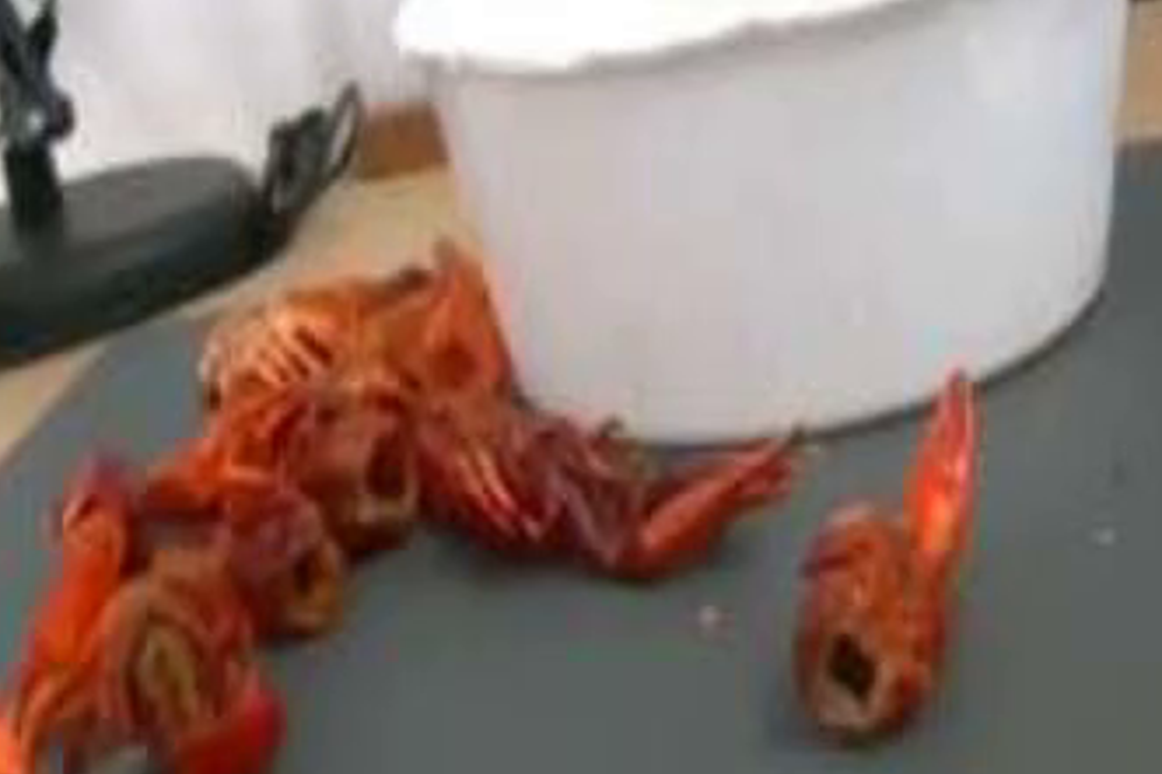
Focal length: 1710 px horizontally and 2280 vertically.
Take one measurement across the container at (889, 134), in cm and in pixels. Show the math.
Physical size ≈ 17.9 cm
Edges: (472, 218), (1117, 89)
Apparent size = √((1117 − 472)² + (218 − 89)²) = 658 px
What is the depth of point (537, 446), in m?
0.422
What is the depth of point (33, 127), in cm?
70.0
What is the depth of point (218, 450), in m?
0.444
